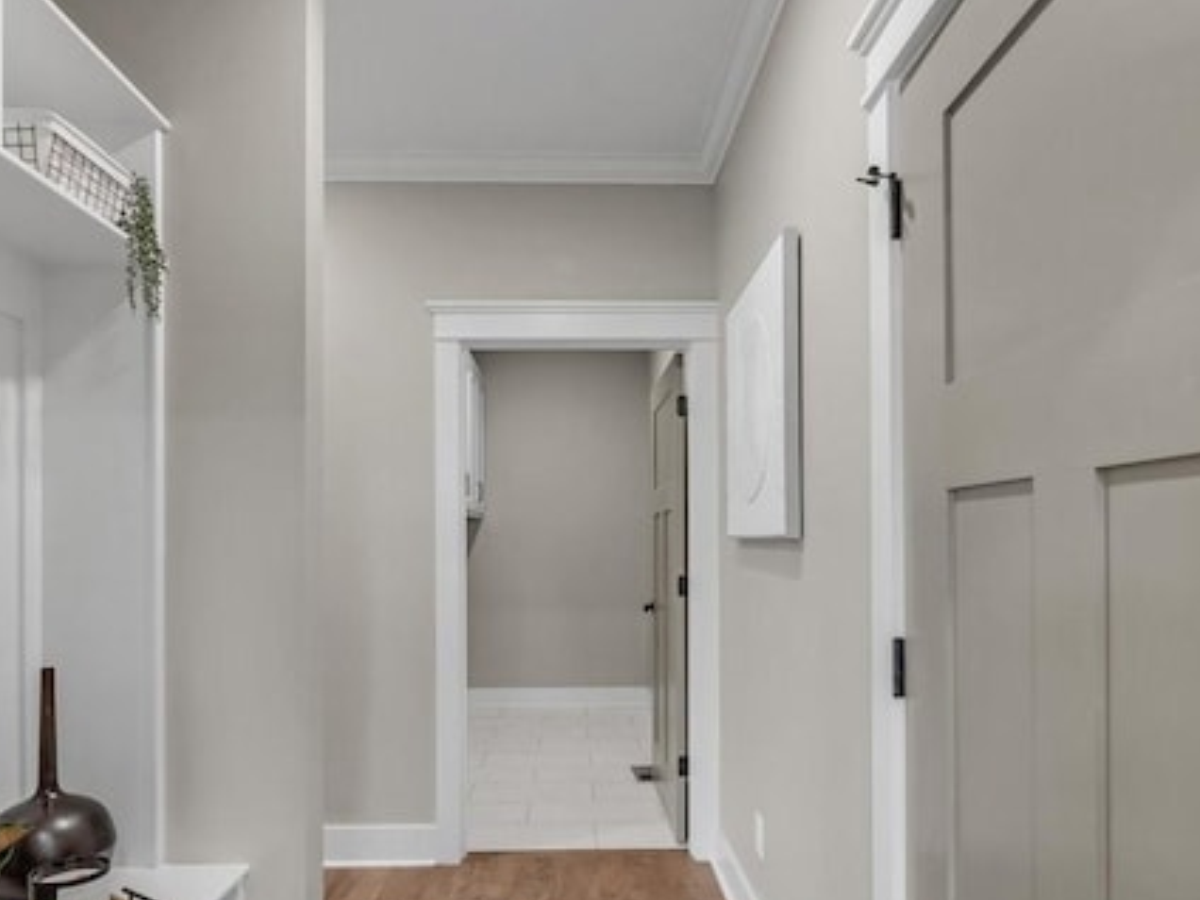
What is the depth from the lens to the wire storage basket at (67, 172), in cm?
163.8
